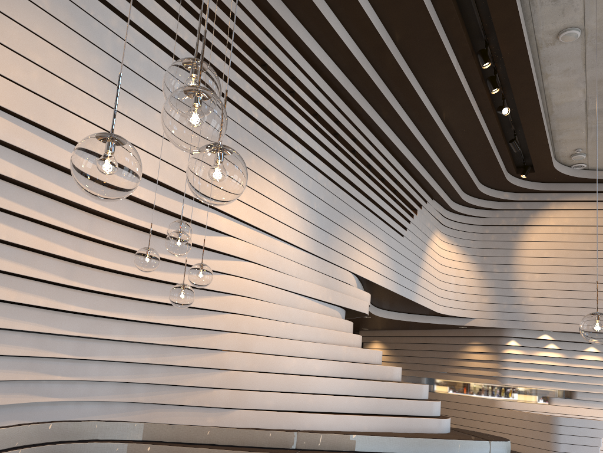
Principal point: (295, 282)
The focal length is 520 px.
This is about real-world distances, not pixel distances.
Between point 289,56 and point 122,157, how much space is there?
534 cm

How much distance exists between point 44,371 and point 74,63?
2.28 m

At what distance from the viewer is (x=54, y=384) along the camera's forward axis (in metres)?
4.23

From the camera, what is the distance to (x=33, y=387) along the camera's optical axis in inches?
159

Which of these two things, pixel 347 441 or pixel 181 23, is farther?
pixel 347 441

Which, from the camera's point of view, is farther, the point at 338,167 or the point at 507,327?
the point at 507,327

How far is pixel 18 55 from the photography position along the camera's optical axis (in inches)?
122

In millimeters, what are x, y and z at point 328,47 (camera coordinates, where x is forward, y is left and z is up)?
(6388, -404, 2890)

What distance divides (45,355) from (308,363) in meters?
2.56

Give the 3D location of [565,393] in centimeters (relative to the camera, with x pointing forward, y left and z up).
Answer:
(1242, -646, -264)

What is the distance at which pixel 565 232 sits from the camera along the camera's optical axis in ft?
37.7

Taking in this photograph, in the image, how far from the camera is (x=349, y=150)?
25.0 ft

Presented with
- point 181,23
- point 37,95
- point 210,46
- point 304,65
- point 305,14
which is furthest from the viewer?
point 304,65

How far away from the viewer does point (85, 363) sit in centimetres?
438

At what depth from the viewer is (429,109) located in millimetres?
8098

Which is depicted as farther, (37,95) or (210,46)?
(210,46)

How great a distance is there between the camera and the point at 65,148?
3430 millimetres

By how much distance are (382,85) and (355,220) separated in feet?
6.30

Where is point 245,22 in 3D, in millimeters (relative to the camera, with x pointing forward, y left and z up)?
(5228, 500, 2615)

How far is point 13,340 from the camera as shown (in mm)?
3650

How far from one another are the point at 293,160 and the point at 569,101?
544 centimetres

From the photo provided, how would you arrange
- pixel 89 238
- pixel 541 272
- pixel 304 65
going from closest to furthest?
pixel 89 238 < pixel 304 65 < pixel 541 272

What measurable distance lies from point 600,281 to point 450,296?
313cm
